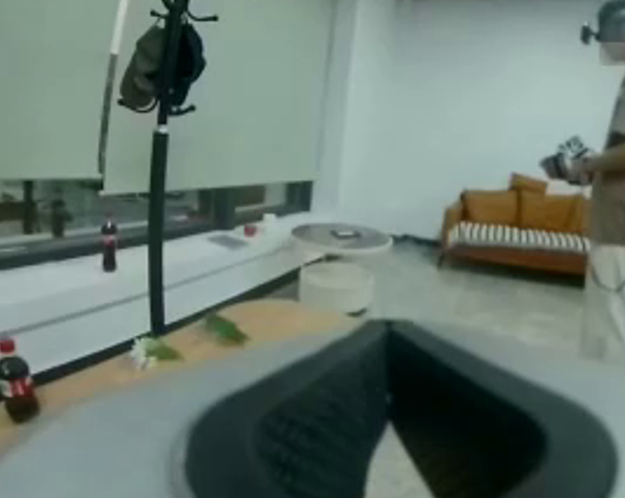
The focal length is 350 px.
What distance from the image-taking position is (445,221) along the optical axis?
2.687 metres

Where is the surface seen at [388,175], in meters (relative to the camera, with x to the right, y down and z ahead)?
(0.739, -0.704, 3.352)

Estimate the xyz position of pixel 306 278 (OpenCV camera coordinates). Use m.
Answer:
(-0.034, 0.166, 2.054)

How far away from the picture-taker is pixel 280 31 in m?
1.933

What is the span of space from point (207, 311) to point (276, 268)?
1.750ft

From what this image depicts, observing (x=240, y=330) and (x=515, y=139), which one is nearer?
(x=240, y=330)

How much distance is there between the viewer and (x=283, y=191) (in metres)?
2.766

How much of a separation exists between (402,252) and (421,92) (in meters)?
1.514

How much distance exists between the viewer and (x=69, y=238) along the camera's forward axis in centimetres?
147.0

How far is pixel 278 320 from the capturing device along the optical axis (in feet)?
3.552

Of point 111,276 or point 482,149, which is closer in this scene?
point 111,276

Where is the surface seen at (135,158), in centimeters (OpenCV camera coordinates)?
(-78.3, -35.6, 146.9)

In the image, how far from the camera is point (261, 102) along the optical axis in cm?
199.8

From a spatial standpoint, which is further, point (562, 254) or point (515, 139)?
point (515, 139)

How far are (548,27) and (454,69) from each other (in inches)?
37.94

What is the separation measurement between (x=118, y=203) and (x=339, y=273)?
1.254m

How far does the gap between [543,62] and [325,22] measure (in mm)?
1969

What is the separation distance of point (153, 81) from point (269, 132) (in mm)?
1199

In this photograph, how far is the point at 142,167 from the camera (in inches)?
59.58

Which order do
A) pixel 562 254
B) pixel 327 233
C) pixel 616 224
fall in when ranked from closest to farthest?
1. pixel 616 224
2. pixel 327 233
3. pixel 562 254

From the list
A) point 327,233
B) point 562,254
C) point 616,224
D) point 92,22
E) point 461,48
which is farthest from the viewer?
point 461,48

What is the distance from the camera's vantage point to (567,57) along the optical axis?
7.412 ft

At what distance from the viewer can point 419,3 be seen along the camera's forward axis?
2.732 m
